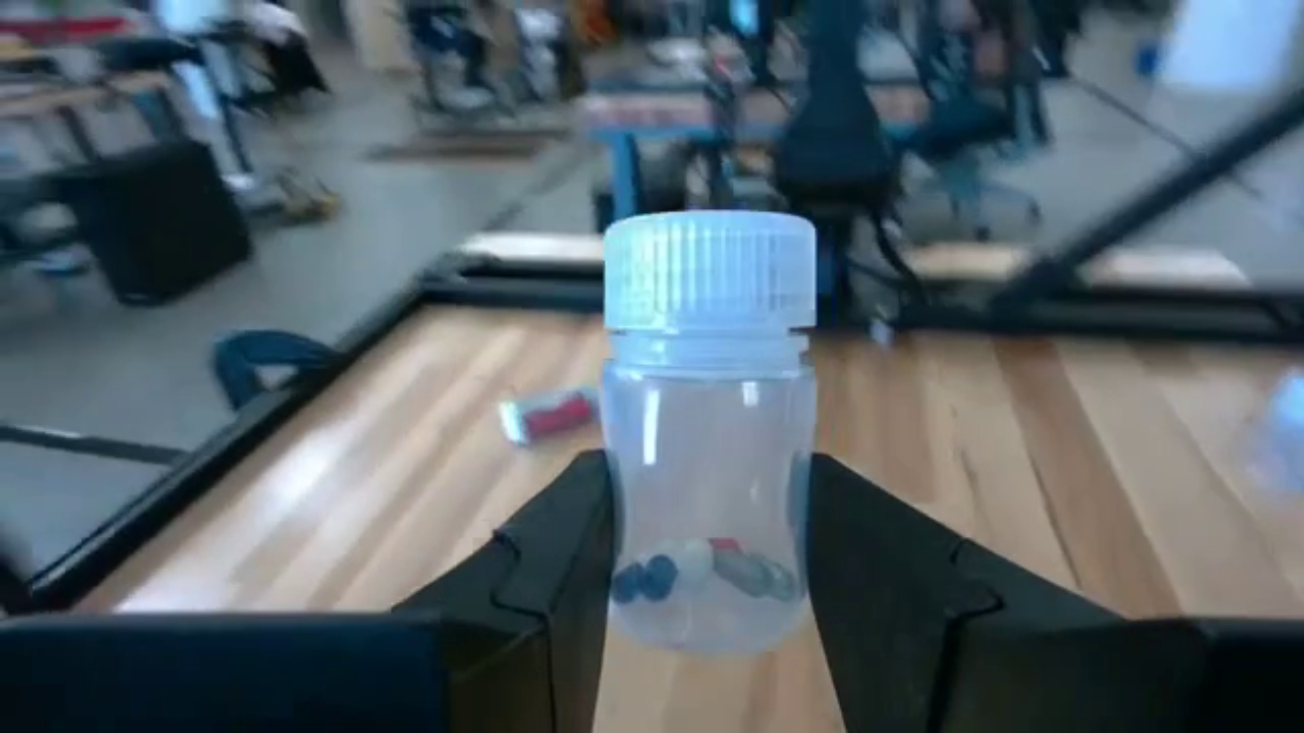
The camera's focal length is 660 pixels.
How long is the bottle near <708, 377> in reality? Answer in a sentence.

Lengthwise, the bottle near <708, 377> comes in at around 6.2 cm.

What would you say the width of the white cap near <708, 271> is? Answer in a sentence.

The white cap near <708, 271> has a width of 1.6 cm.

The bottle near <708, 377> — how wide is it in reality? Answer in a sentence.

To fit around the bottle near <708, 377>, the fingers should spread 3.1 cm.

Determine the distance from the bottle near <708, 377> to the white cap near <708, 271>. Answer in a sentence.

The distance separating the bottle near <708, 377> and the white cap near <708, 271> is roughly 1.5 cm.

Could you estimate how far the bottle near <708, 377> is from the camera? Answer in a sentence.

In camera coordinates, the bottle near <708, 377> has a depth of 9.2 cm.

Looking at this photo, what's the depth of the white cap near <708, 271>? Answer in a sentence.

The camera sees the white cap near <708, 271> at a depth of 9.1 cm.

